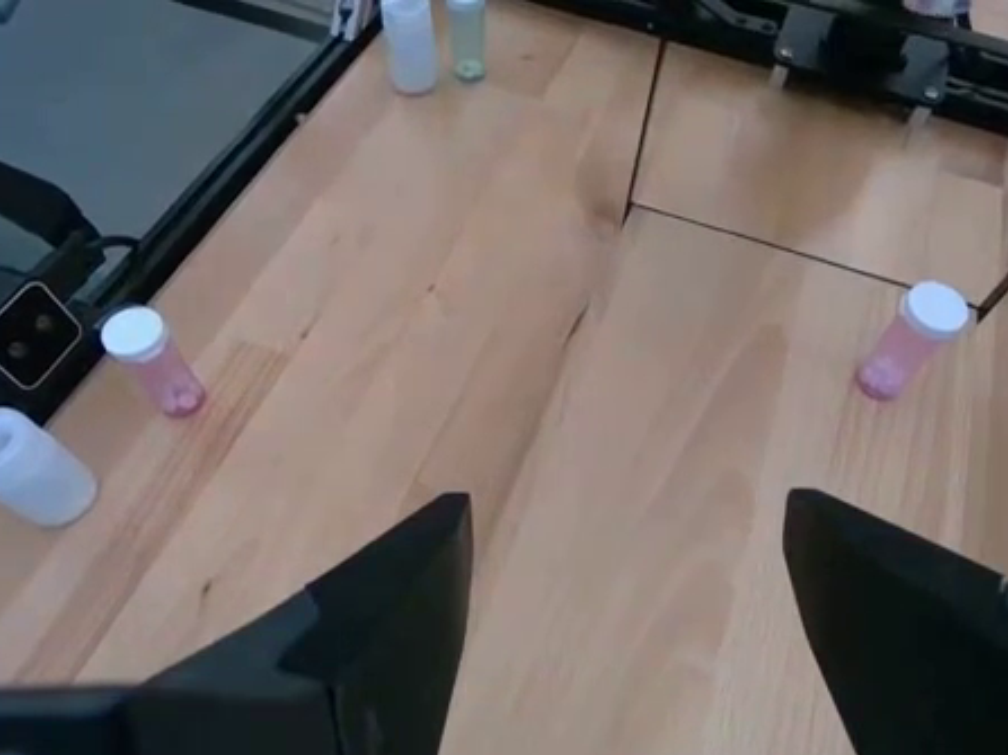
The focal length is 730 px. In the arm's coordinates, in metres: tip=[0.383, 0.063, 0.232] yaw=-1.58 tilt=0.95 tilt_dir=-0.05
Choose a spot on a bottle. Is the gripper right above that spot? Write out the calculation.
Bottle: pixel (5, 454)
Going straight down, the gripper lands at: (571, 736)
Gap right in the image: about -0.237 m
Gap up in the image: about 0.100 m
Image right, in the arm's axes = (cos(yaw), sin(yaw)) = (cos(-1.58), sin(-1.58)) = (-0.009, -1.000)
Image up, in the arm's axes = (-sin(yaw), cos(yaw)) = (1.000, -0.009)
Move = gap right * image right + gap up * image up = -0.237 * (-0.009, -1.000) + 0.100 * (1.000, -0.009) = (0.102, 0.236) m
Goal = tip + move = (0.383, 0.063) + (0.102, 0.236) = (0.485, 0.299) m
Length of the move = sqrt(0.102^2 + 0.236^2) = 0.257 m
Lined up (within 0.02 m)? 0.257 >= 0.02, so no
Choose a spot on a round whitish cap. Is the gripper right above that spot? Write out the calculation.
Round whitish cap: pixel (932, 305)
Going straight down, the gripper lands at: (571, 736)
Gap right in the image: about 0.152 m
Gap up in the image: about 0.162 m
Image right, in the arm's axes = (cos(yaw), sin(yaw)) = (cos(-1.58), sin(-1.58)) = (-0.009, -1.000)
Image up, in the arm's axes = (-sin(yaw), cos(yaw)) = (1.000, -0.009)
Move = gap right * image right + gap up * image up = 0.152 * (-0.009, -1.000) + 0.162 * (1.000, -0.009) = (0.161, -0.153) m
Goal = tip + move = (0.383, 0.063) + (0.161, -0.153) = (0.544, -0.090) m
Length of the move = sqrt(0.161^2 + (-0.153)^2) = 0.222 m
Lined up (within 0.02 m)? 0.222 >= 0.02, so no
